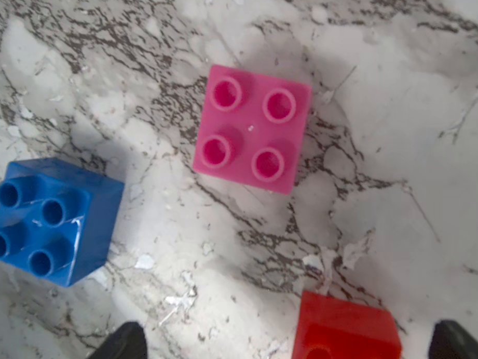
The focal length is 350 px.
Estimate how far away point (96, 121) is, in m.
0.132
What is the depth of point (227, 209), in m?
0.127
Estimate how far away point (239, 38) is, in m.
0.124
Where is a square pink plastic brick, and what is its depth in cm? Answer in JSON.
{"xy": [254, 116], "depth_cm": 10.4}
